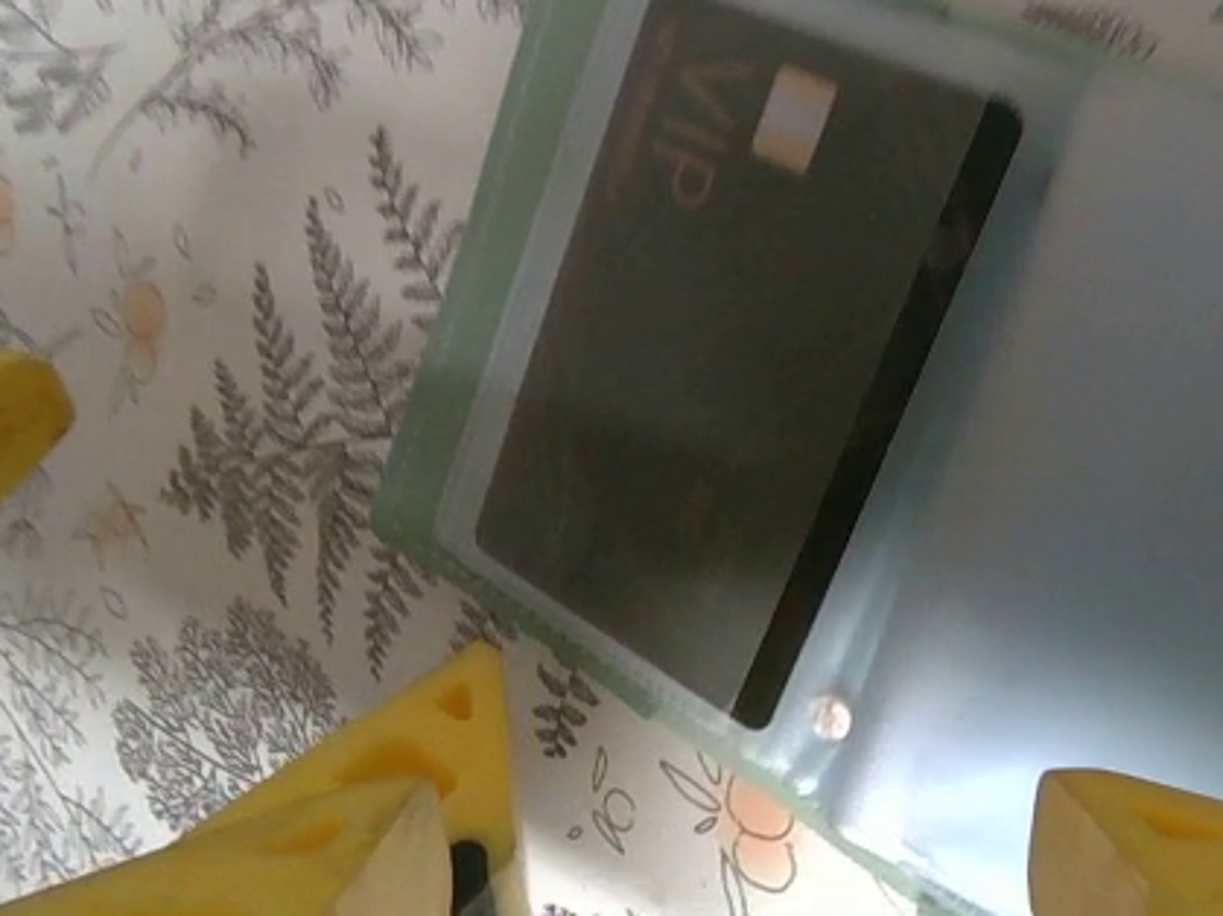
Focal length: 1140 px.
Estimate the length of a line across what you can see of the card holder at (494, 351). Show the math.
Actual size ~ 10.6 cm
Opposite edges: (928, 913), (1155, 80)
Apparent size = sqrt((1155 - 928)**2 + (913 - 80)**2) = 863 px
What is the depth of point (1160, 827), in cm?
8.0
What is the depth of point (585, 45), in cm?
16.2
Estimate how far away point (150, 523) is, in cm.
22.6
